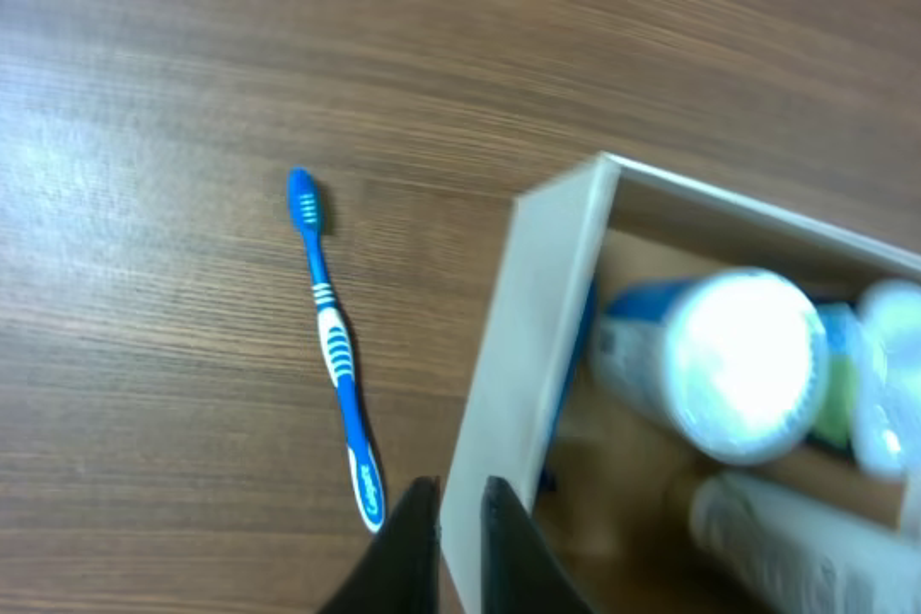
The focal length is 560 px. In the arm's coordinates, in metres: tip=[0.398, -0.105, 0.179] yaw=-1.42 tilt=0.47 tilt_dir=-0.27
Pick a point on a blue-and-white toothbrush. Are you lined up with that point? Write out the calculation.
Blue-and-white toothbrush: at (306, 214)
Going straight down, the gripper lands at: (386, 363)
Offset right in the picture ~ -0.039 m
Offset up in the picture ~ 0.074 m
Picture right, in the arm's axes = (cos(yaw), sin(yaw)) = (cos(-1.42), sin(-1.42)) = (0.150, -0.989)
Picture up, in the arm's axes = (-sin(yaw), cos(yaw)) = (0.989, 0.150)
Move = offset right * picture right + offset up * picture up = -0.039 * (0.150, -0.989) + 0.074 * (0.989, 0.150) = (0.067, 0.050) m
New position = tip + move = (0.398, -0.105) + (0.067, 0.050) = (0.465, -0.055) m
Distance to move = sqrt(0.067**2 + 0.050**2) = 0.084 m
Lined up (within 0.02 m)? 0.084 >= 0.02, so no
